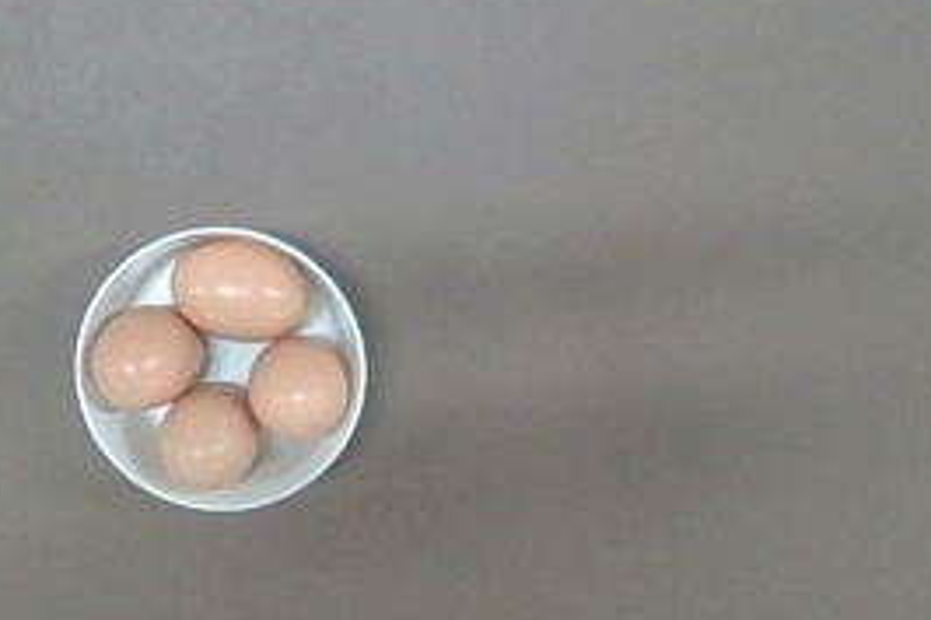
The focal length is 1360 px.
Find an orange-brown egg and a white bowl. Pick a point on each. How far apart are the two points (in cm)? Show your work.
Orange-brown egg: at (148, 355), depth ≈ 55.2 cm
White bowl: at (127, 436), depth ≈ 56.8 cm
Gap across the image ≈ 3.7 cm
Depth gap = 56.8 - 55.2 = 1.6 cm
Distance = √(gap across the image² + depth gap²) = √(3.7² + 1.6²) = 4.0 cm
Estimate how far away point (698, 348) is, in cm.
60.2
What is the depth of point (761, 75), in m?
0.584
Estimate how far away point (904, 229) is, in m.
0.594
